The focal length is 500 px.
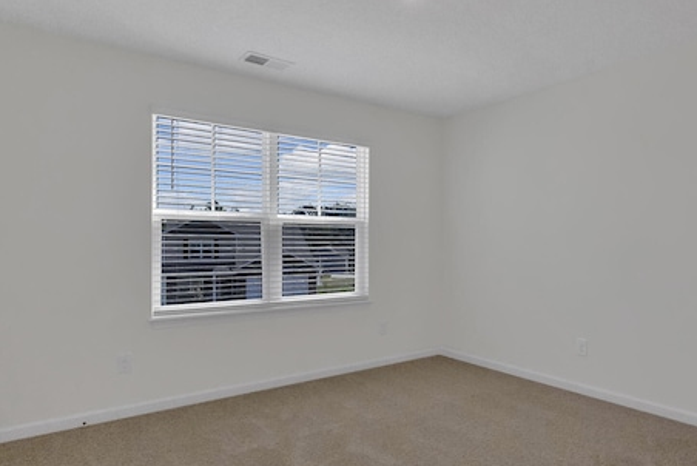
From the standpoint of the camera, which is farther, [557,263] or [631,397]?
[557,263]

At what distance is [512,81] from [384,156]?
1.37 metres

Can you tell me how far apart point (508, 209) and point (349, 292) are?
5.44 feet

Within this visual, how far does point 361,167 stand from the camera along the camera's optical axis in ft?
15.5

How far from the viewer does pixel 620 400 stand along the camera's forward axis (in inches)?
136

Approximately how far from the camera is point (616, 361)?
3.51m

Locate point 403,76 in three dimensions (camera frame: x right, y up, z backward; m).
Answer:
(0.44, 1.22, -3.95)

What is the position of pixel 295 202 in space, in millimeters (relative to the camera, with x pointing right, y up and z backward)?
(-442, 249, -4333)

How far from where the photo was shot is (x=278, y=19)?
10.0 feet

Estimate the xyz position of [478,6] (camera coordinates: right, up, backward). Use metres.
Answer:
(0.73, 1.25, -2.79)

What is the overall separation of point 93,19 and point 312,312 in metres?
2.56

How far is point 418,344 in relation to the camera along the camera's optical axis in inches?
197

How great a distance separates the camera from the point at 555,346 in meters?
3.96

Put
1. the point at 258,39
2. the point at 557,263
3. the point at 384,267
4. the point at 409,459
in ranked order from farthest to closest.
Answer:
the point at 384,267 → the point at 557,263 → the point at 258,39 → the point at 409,459

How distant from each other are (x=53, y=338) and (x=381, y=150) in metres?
3.03

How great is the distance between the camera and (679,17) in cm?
281

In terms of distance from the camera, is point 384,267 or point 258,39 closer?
point 258,39

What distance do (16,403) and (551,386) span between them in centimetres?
379

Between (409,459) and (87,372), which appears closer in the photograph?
(409,459)

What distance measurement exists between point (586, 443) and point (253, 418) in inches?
84.6

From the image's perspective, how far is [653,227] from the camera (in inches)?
131

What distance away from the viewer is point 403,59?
3596 mm

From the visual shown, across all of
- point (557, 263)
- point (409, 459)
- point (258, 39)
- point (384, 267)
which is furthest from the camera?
point (384, 267)
